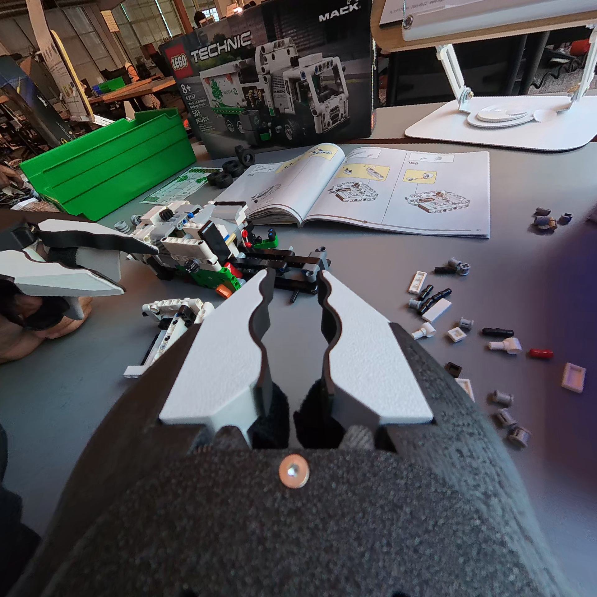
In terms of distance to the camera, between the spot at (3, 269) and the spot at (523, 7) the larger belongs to the spot at (523, 7).
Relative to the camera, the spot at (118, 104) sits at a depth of 3681 millimetres.
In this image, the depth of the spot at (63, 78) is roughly 896 millimetres.
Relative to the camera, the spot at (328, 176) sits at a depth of 354 millimetres.
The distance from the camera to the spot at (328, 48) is 371 millimetres.
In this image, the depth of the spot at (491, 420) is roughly 140 millimetres.
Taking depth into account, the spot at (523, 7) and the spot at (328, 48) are 238 millimetres apart.
